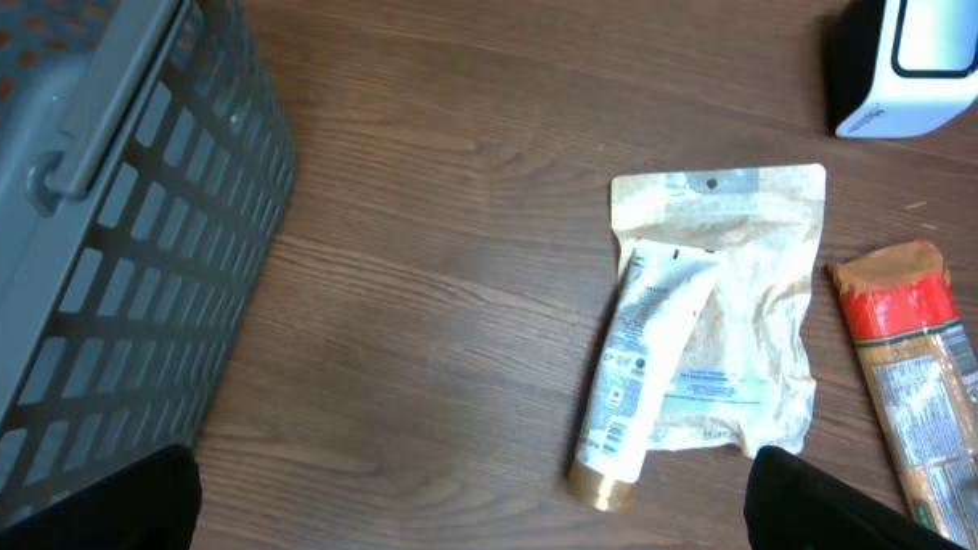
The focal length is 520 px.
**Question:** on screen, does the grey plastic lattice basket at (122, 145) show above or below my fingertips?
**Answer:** In the photo, the grey plastic lattice basket at (122, 145) is above the fingertips.

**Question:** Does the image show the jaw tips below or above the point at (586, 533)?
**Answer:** The jaw tips appear above the point at (586, 533) in the image.

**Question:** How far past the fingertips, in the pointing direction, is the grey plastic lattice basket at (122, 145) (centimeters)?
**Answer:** Estimated 12.3 centimeters.

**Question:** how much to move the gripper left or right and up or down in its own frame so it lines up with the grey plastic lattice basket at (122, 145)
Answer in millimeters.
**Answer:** The sideways and vertical offset from the gripper's axis to the grey plastic lattice basket at (122, 145) is 126 millimeters to the left and 37 millimeters up.

